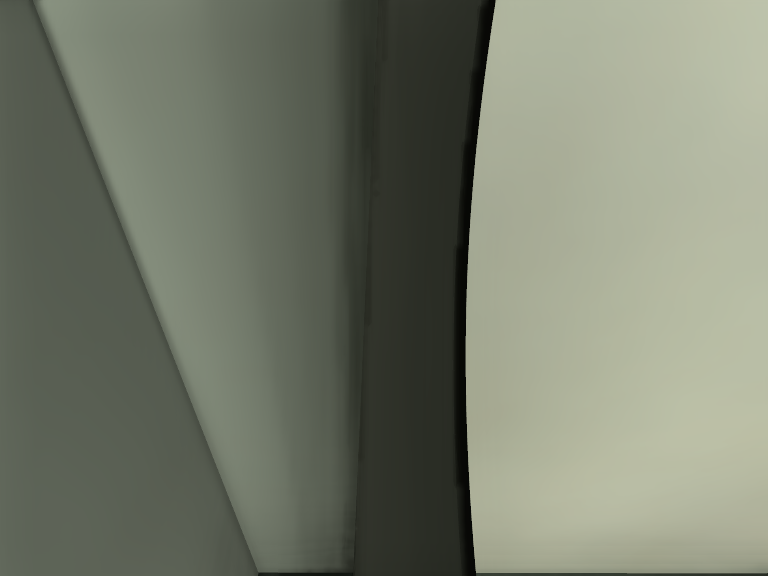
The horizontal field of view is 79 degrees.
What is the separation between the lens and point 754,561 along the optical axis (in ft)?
2.561

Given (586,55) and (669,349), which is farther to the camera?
(669,349)

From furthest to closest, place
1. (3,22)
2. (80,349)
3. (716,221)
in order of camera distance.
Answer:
(716,221) → (80,349) → (3,22)

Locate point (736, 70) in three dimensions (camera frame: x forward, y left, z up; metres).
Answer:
(0.240, -0.183, 0.113)

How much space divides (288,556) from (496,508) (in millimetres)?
347

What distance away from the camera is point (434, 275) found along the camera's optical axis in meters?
0.025

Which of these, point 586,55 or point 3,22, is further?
point 586,55

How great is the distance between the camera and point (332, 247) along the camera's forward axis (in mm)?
315

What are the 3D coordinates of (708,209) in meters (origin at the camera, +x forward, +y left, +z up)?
(0.298, -0.209, 0.051)

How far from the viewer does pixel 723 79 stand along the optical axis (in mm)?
243

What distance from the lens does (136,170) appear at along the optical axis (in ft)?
0.897

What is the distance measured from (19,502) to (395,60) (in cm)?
26.4

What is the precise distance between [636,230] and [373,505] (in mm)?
287

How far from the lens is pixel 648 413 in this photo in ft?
1.515

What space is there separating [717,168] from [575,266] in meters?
0.100

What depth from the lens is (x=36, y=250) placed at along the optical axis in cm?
22.2

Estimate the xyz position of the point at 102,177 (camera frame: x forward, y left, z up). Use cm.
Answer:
(27.6, 16.8, 6.6)

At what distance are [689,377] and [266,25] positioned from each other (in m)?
0.441

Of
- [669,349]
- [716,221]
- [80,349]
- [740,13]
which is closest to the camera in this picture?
[740,13]

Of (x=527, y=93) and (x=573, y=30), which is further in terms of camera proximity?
(x=527, y=93)

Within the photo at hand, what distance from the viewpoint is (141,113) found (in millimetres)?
251

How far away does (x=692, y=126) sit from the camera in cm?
26.0

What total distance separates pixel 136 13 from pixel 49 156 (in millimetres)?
81
